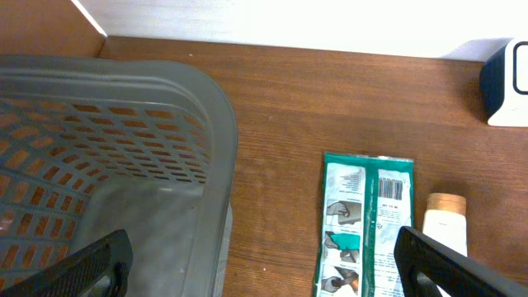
Suppose the image is mirrored across its horizontal midline. Is the green packet at 367,181 then right or left of centre? Right
Which direction, left or right, would a camera pan that heads toward the green packet at 367,181? Right
